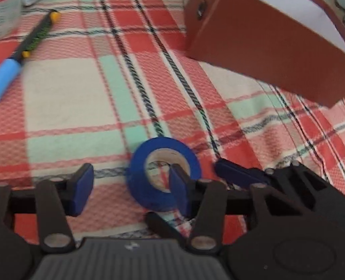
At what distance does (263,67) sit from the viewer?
0.280 m

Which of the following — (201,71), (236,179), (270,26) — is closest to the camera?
(236,179)

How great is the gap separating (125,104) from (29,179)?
104 mm

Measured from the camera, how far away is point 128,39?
0.255 metres

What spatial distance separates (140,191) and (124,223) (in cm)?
2.6

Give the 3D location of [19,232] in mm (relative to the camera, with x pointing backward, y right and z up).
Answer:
(-131, -95, -63)

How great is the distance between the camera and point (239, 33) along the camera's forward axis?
0.770 feet

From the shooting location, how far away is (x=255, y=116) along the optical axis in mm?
265

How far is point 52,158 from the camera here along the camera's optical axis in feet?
0.543

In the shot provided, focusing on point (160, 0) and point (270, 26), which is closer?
point (270, 26)

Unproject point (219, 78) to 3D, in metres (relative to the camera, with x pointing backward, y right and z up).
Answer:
(-0.276, 0.055, 0.068)

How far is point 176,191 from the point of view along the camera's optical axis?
125 mm

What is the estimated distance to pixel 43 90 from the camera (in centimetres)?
18.8

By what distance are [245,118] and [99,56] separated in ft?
0.538

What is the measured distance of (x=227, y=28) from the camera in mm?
231

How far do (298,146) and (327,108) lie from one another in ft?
0.483

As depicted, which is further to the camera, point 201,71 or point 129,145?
point 201,71
